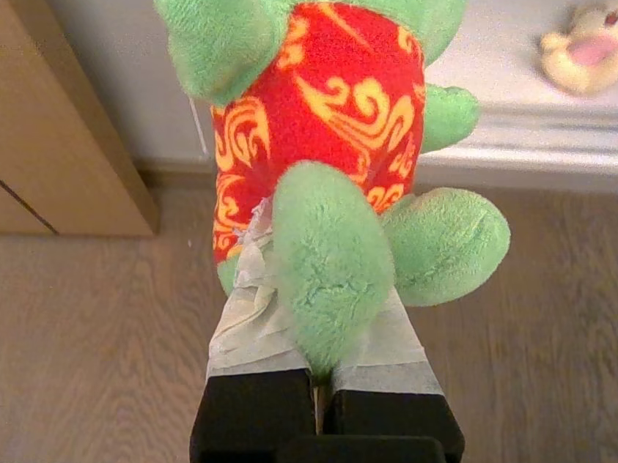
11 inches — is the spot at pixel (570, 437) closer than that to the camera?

No.

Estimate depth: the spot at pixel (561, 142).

29.4 inches.

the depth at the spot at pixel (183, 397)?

24.7 inches.

